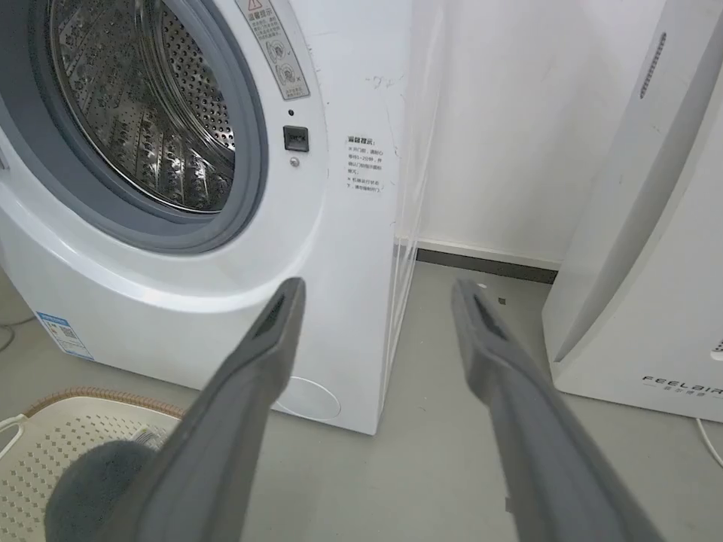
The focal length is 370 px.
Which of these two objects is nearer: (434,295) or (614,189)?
(614,189)

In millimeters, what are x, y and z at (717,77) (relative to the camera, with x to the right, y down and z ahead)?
(371, -203, 356)

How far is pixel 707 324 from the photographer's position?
48.8cm

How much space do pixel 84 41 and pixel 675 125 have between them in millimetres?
754

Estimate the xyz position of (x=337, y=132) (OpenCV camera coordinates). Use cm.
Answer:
(-1.9, -11.5, 30.4)

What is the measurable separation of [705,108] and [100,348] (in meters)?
0.928

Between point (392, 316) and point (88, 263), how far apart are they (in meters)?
0.437

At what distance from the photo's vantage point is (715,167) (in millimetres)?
379

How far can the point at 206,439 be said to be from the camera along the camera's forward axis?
0.064 metres

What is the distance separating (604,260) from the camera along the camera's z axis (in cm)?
53.3

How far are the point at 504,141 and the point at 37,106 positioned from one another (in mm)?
763

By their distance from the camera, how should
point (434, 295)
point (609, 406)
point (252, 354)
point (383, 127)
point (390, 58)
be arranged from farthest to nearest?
point (434, 295) → point (609, 406) → point (383, 127) → point (390, 58) → point (252, 354)

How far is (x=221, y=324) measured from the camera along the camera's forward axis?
0.505 m

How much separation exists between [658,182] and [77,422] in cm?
84.1

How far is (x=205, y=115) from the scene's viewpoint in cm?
64.0

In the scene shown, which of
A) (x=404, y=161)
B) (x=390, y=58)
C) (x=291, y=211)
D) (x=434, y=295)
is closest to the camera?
(x=390, y=58)

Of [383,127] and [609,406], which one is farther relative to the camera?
[609,406]

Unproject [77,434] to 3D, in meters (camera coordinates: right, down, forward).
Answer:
(-0.407, 0.235, 0.528)

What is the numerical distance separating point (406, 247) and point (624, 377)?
438mm

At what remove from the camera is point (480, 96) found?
721 millimetres

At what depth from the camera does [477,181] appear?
2.705 ft

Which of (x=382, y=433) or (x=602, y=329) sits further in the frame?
(x=382, y=433)

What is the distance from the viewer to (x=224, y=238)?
0.436 meters
